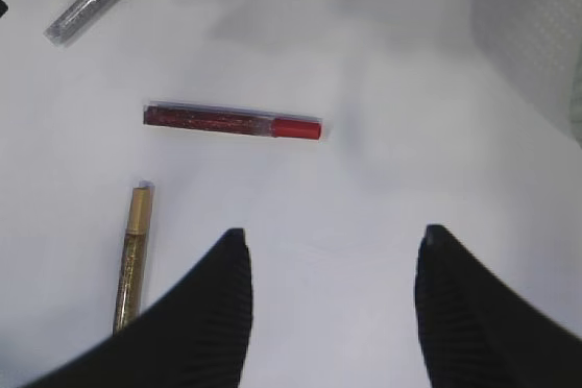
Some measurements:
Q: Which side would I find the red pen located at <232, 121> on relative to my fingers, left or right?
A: Left, I think.
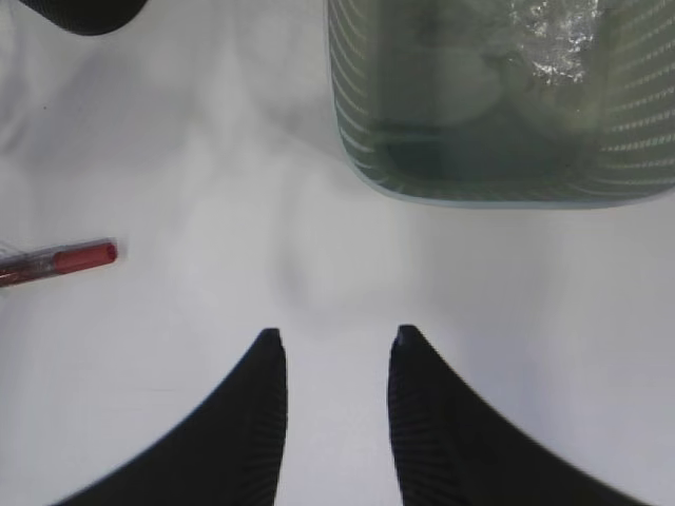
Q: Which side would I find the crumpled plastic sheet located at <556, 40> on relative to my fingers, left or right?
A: Right, I think.
